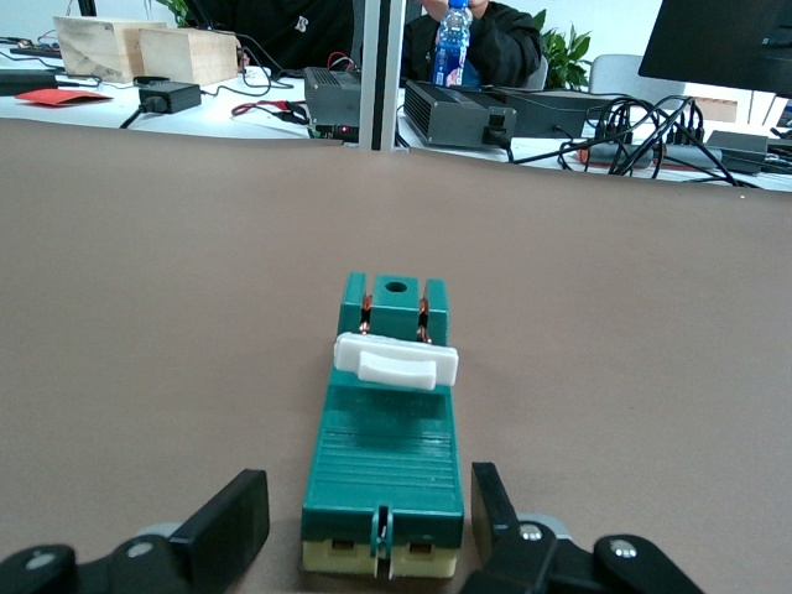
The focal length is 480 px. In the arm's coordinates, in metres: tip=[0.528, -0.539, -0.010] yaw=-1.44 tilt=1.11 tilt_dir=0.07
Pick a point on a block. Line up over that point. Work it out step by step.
Block: at (385, 432)
Spot straight below the gripper: (369, 483)
Error right in the image ≈ 0.003 m
Error up in the image ≈ -0.006 m (measured parallel to the ground, though from here the point appears above the landing spot)
Image right, in the arm's axes = (cos(yaw), sin(yaw)) = (cos(-1.44), sin(-1.44)) = (0.130, -0.991)
Image up, in the arm's axes = (-sin(yaw), cos(yaw)) = (0.991, 0.130)
Move = error right × image right + error up × image up = 0.003 × (0.130, -0.991) + (-0.006) × (0.991, 0.130) = (-0.006, -0.004) m
New position = tip + move = (0.528, -0.539) + (-0.006, -0.004) = (0.522, -0.543) m
Distance to move = √((-0.006)² + (-0.004)²) = 0.007 m
Already lined up (within 0.02 m)? 0.007 < 0.02, so yes
